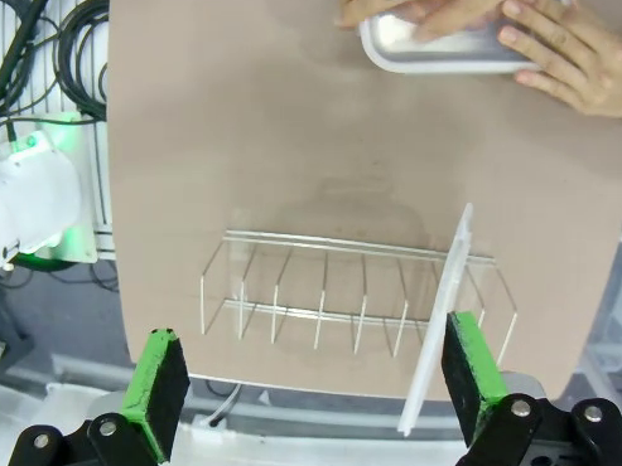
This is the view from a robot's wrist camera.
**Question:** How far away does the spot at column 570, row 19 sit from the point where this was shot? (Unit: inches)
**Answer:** 12.1 in.

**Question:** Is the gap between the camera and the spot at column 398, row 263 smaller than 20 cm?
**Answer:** No.

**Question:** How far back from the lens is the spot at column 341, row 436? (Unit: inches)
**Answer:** 69.8 in.

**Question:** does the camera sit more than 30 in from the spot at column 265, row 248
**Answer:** No.

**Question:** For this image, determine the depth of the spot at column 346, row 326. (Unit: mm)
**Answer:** 527 mm.

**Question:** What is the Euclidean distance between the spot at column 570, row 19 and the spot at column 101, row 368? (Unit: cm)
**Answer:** 221.6 cm.

